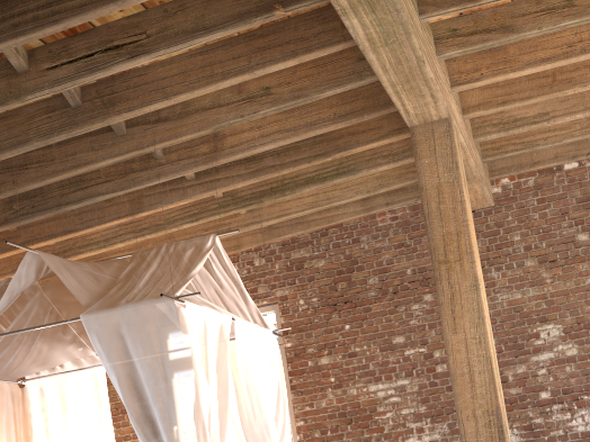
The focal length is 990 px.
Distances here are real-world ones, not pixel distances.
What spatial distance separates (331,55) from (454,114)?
0.93 m

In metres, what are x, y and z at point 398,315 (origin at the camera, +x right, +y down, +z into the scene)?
(0.95, 0.87, 9.13)

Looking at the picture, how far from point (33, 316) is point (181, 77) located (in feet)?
7.91

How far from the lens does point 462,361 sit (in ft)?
20.5

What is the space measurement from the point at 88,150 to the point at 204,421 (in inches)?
87.0

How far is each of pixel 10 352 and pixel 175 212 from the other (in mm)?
1872

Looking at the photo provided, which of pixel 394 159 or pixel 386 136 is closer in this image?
pixel 386 136

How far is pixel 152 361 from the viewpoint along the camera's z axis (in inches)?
234

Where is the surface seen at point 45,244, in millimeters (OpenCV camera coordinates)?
(-2061, 206, 8373)

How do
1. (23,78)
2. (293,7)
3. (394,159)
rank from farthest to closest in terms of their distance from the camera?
(394,159)
(23,78)
(293,7)

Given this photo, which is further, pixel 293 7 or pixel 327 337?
pixel 327 337

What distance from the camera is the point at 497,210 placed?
357 inches

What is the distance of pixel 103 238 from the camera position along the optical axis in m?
8.82

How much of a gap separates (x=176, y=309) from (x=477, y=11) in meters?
2.62

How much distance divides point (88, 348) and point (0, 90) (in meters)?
2.63

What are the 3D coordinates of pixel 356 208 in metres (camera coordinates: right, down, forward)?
(0.58, -0.11, 9.42)

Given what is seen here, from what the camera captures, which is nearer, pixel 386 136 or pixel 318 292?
pixel 386 136

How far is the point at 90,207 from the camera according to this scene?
8.25 meters

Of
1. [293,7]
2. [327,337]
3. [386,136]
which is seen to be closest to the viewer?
[293,7]

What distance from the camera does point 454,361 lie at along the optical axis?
20.6 feet

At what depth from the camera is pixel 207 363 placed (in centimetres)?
616

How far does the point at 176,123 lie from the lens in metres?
6.83

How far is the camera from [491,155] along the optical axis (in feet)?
28.0
